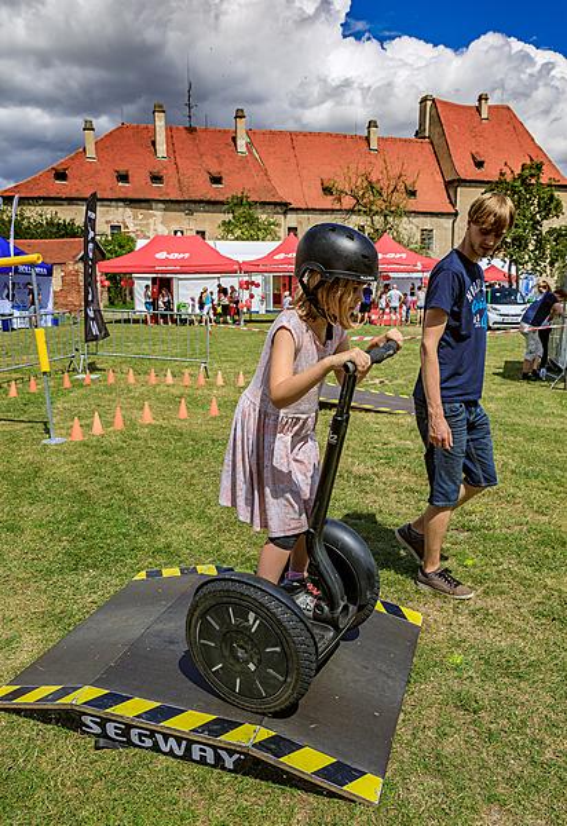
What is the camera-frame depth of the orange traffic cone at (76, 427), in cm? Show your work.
Edge pixels: (76, 417), (76, 441)
Actual size across the line of sight ≈ 29.6 cm
Apparent size = 441 - 417 = 24 px
Focal length ≈ 650 px
Distance from the camera = focal length × actual size / apparent size = 650 × 29.6 / 24 = 801.7 cm
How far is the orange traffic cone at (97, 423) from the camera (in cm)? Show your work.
Edge pixels: (97, 412), (94, 435)
Actual size across the line of sight ≈ 30.2 cm
Apparent size = √((97 - 94)² + (435 - 412)²) = 23 px
Distance from the camera = focal length × actual size / apparent size = 650 × 30.2 / 23 = 853.5 cm
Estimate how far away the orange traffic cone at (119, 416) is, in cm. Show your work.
Edge pixels: (118, 404), (118, 430)
Actual size across the line of sight ≈ 33.6 cm
Apparent size = 430 - 404 = 26 px
Distance from the camera = focal length × actual size / apparent size = 650 × 33.6 / 26 = 840.0 cm
